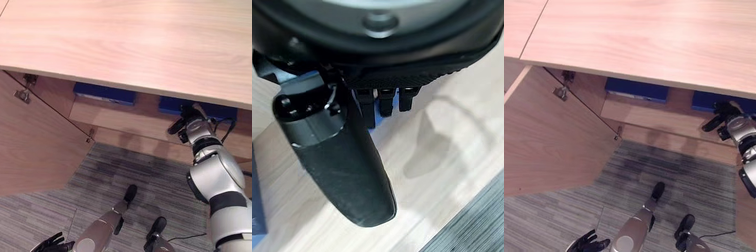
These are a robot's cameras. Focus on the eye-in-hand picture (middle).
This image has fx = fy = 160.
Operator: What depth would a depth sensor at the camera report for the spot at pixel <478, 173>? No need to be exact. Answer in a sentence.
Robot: From the lens, the spot at pixel <478, 173> is about 17 centimeters away.
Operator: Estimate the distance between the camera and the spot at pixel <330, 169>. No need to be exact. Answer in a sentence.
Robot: In this image, the depth of the spot at pixel <330, 169> is roughly 7 centimeters.
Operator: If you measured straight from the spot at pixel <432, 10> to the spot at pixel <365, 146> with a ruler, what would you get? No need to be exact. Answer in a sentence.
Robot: The direct distance between the spot at pixel <432, 10> and the spot at pixel <365, 146> works out to 5 centimeters.
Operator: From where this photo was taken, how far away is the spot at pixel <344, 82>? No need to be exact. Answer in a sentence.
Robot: From where the picture was taken, the spot at pixel <344, 82> is about 6 centimeters away.
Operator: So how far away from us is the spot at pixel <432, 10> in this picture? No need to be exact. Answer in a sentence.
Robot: In camera coordinates, the spot at pixel <432, 10> has a depth of 4 centimeters.
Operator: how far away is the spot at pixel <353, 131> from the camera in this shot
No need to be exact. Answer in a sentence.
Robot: The spot at pixel <353, 131> lies at roughly 6 centimeters from the camera.
